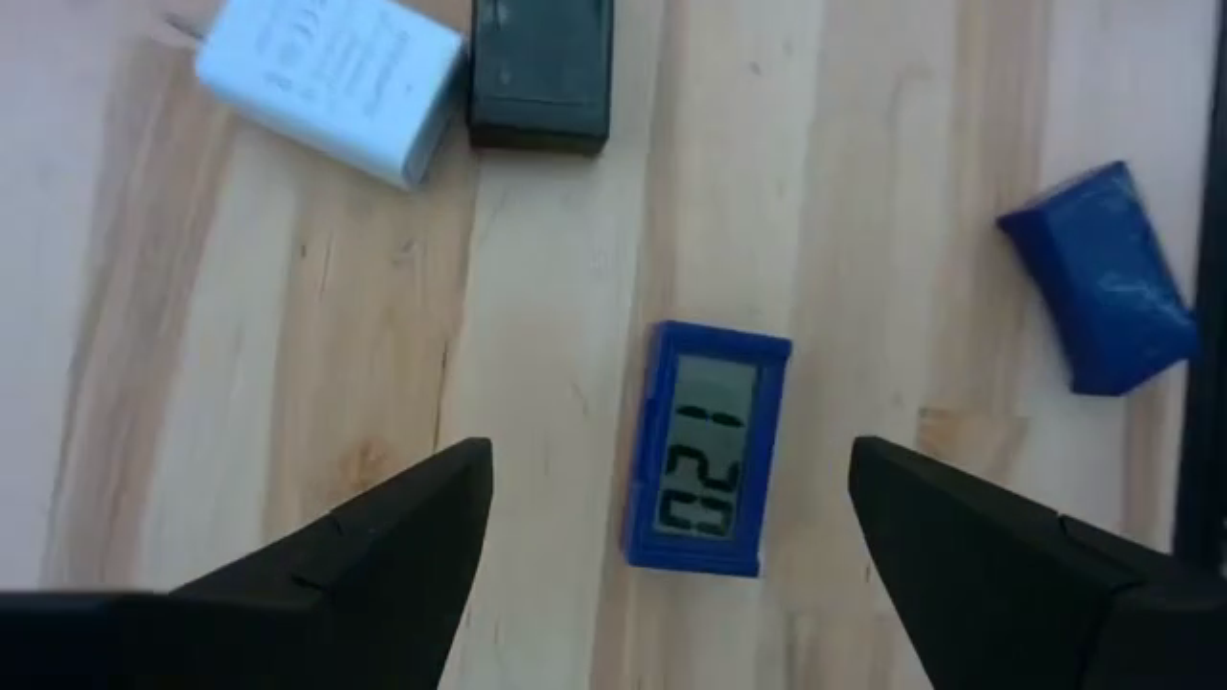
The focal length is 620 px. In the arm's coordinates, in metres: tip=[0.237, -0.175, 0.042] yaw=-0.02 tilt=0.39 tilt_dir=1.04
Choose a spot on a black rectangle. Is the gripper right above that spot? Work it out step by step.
Black rectangle: at (543, 39)
Going straight down, the gripper lands at: (617, 421)
Offset right in the image ≈ -0.021 m
Offset up in the image ≈ 0.091 m
Image right, in the arm's axes = (cos(yaw), sin(yaw)) = (cos(-0.02), sin(-0.02)) = (1.000, -0.020)
Image up, in the arm's axes = (-sin(yaw), cos(yaw)) = (0.020, 1.000)
Move = offset right × image right + offset up × image up = -0.021 × (1.000, -0.020) + 0.091 × (0.020, 1.000) = (-0.019, 0.091) m
Goal = tip + move = (0.237, -0.175) + (-0.019, 0.091) = (0.218, -0.084) m
Distance to move = √((-0.019)² + 0.091²) = 0.093 m
Lined up (within 0.02 m)? 0.093 ≥ 0.02, so no
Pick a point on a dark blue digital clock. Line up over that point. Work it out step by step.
Dark blue digital clock: at (714, 390)
Going straight down, the gripper lands at: (617, 421)
Offset right in the image ≈ 0.021 m
Offset up in the image ≈ 0.009 m
Image right, in the arm's axes = (cos(yaw), sin(yaw)) = (cos(-0.02), sin(-0.02)) = (1.000, -0.020)
Image up, in the arm's axes = (-sin(yaw), cos(yaw)) = (0.020, 1.000)
Move = offset right × image right + offset up × image up = 0.021 × (1.000, -0.020) + 0.009 × (0.020, 1.000) = (0.021, 0.009) m
Goal = tip + move = (0.237, -0.175) + (0.021, 0.009) = (0.258, -0.166) m
Distance to move = √(0.021² + 0.009²) = 0.023 m
Lined up already (within 0.02 m)? 0.023 ≥ 0.02, so no
